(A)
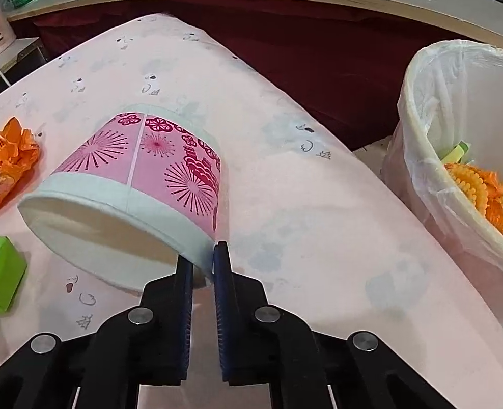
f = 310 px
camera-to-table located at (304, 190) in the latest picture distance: 171 mm.
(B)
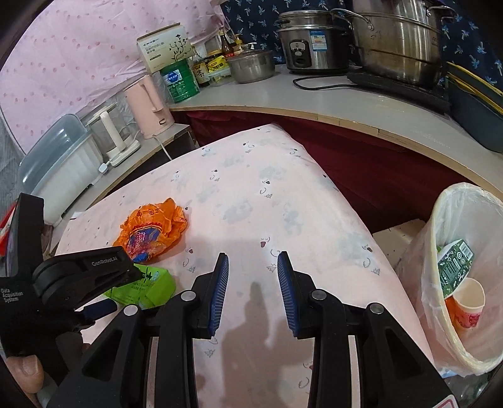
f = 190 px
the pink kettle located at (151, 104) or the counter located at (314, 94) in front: The counter.
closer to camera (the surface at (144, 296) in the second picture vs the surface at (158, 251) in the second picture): The surface at (144, 296) in the second picture.
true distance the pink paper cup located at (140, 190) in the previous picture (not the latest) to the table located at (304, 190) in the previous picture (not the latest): 93 mm.
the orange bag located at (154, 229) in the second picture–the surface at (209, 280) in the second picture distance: 172 mm.
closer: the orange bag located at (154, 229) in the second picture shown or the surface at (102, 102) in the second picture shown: The orange bag located at (154, 229) in the second picture shown.
